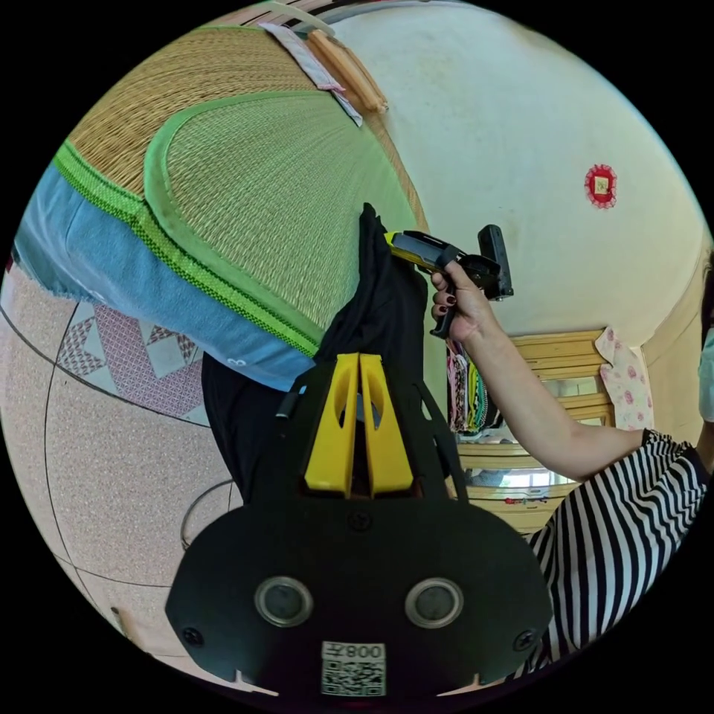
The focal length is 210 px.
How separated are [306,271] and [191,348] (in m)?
0.674

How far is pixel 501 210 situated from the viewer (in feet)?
2.990

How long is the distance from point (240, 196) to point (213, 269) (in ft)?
0.269

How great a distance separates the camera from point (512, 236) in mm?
1045

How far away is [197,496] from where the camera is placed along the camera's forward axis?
0.562m

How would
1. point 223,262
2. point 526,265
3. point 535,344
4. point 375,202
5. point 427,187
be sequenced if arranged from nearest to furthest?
point 223,262 < point 375,202 < point 427,187 < point 526,265 < point 535,344

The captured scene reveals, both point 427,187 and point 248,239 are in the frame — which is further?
point 427,187

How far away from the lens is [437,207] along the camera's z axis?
3.403ft

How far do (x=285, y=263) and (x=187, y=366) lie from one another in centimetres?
68.6

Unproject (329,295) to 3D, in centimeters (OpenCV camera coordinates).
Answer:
(-3.7, -8.3, 24.6)

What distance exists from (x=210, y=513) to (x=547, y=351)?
2.996 metres

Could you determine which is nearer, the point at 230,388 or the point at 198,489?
the point at 230,388

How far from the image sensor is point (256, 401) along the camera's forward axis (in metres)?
0.312

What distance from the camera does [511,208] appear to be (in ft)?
2.861

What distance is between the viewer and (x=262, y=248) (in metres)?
0.161

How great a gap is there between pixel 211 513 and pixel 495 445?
2318 mm

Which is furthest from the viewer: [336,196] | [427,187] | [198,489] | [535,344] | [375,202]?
[535,344]

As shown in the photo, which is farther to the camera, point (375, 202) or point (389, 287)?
point (375, 202)

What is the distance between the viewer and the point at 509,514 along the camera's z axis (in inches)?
54.83

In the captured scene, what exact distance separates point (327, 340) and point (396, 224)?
551 millimetres

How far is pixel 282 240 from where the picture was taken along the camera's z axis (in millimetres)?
181

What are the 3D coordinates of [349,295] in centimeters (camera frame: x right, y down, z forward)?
(-1.3, -9.7, 28.8)

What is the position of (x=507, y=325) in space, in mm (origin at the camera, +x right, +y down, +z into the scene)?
(1599, -415, 1904)
